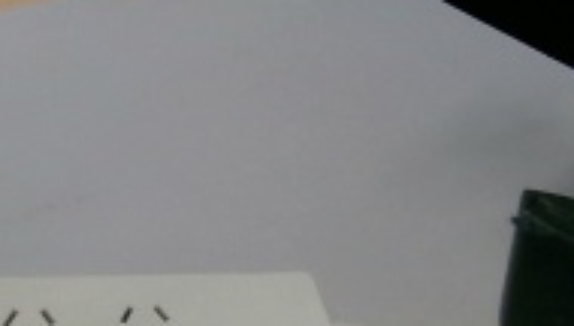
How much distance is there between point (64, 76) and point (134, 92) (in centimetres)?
4.4

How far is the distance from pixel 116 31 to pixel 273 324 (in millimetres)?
260

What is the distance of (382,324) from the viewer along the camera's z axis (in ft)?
1.03

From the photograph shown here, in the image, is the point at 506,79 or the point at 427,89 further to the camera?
the point at 506,79

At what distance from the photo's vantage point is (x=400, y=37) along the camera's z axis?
53.8 centimetres

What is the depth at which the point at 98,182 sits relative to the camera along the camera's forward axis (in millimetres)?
327

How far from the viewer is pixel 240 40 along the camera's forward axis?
0.47 meters

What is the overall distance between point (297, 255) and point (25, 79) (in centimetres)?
19.1

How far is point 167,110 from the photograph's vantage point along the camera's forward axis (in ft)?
1.28

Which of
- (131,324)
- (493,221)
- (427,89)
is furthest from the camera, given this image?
(427,89)

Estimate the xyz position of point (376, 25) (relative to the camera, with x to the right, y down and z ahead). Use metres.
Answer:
(0.066, -0.107, 0.543)

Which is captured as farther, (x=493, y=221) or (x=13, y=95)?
(x=493, y=221)

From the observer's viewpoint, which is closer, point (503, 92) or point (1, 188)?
point (1, 188)

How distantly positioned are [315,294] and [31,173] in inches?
6.04

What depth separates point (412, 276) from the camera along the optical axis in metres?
0.34

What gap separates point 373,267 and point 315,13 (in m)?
0.26

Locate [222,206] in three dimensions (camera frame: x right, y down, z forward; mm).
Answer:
(-34, 23, 340)

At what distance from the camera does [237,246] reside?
1.058ft

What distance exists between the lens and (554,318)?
9.2 centimetres

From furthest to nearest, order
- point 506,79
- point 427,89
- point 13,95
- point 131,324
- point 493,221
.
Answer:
point 506,79 → point 427,89 → point 493,221 → point 13,95 → point 131,324

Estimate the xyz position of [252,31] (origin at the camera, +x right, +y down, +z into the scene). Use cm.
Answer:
(-2.7, -9.6, 48.7)

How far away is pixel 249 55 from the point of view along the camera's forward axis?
1.513 feet

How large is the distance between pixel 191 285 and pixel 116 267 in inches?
1.82
